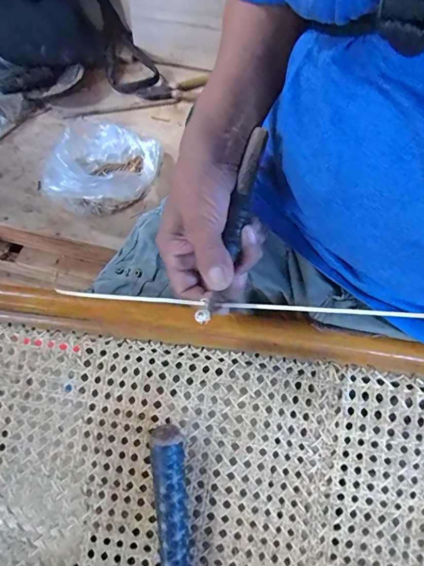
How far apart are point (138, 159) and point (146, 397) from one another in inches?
13.94

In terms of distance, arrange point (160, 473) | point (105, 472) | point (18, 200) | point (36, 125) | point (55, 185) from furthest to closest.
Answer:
point (36, 125)
point (18, 200)
point (55, 185)
point (105, 472)
point (160, 473)

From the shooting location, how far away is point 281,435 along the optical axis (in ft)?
1.138

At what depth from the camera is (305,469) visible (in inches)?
13.46

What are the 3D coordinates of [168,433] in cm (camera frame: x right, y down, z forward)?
(-3.8, 13.3, 33.1)

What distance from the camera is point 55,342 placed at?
379mm

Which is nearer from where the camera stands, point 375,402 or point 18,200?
point 375,402

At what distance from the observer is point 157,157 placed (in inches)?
21.35

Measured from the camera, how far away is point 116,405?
365 mm

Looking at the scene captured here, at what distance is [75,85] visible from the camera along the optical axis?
61.2 cm

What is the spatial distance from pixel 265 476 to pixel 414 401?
0.156m

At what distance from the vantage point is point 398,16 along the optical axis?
186mm

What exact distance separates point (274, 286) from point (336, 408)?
130 mm

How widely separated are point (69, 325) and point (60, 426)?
0.097m

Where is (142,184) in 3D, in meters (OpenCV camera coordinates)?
(-0.094, -0.135, 0.515)

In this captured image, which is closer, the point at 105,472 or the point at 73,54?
the point at 105,472

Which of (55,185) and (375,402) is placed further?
(55,185)

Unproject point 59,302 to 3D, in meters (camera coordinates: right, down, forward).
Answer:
(-0.154, 0.019, 0.386)

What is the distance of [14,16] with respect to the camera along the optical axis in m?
0.613

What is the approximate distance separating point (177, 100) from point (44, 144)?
22.3cm

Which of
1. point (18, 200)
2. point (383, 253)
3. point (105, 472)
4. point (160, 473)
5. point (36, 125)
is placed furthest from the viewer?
point (36, 125)

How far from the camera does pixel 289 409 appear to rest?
349 millimetres

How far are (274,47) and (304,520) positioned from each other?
1.368 ft
